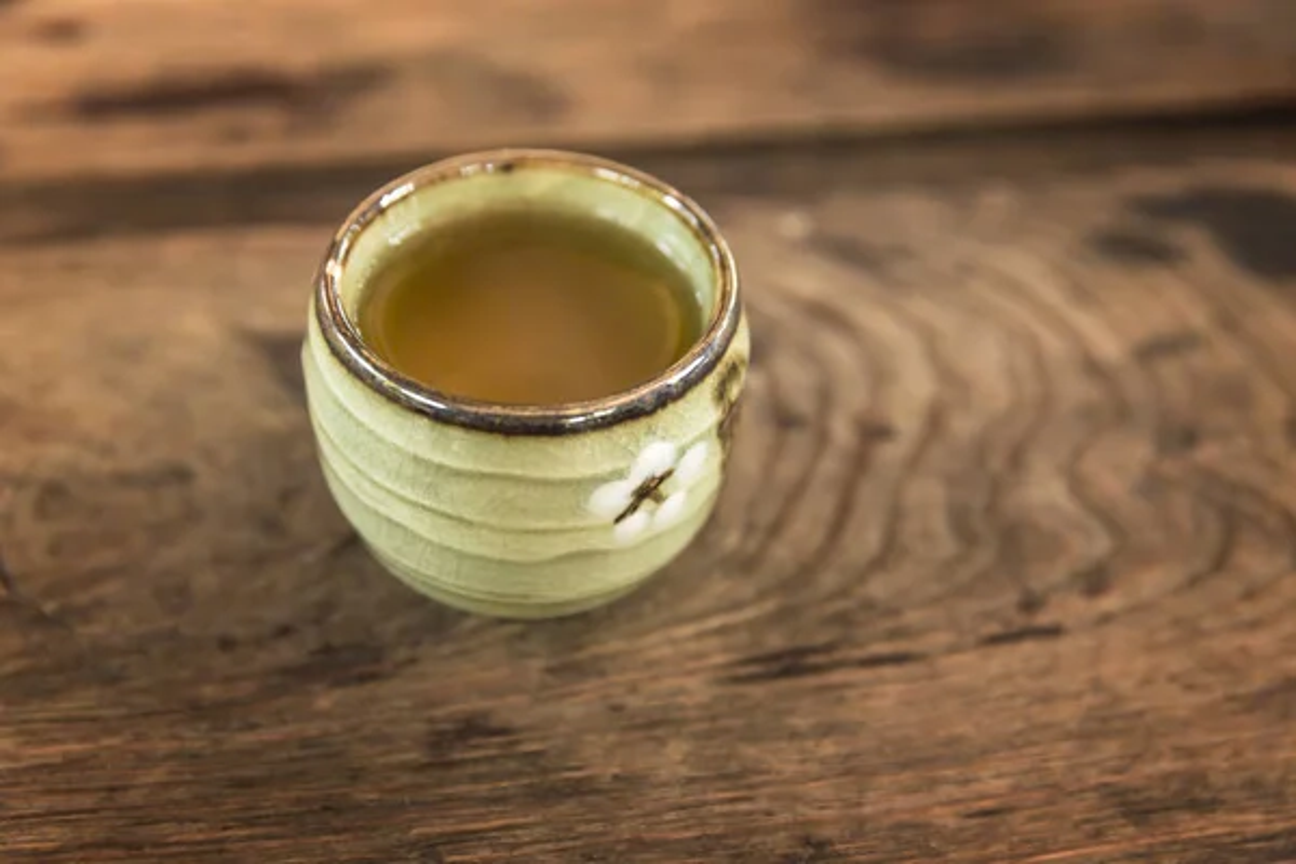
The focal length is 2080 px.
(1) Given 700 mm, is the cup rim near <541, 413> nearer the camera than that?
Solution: yes
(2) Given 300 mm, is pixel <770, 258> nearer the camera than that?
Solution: no
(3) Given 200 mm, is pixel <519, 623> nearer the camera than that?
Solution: no
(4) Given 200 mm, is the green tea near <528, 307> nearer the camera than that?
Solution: no
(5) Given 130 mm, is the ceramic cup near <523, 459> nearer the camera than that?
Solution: no
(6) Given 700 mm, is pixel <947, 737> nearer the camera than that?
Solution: yes
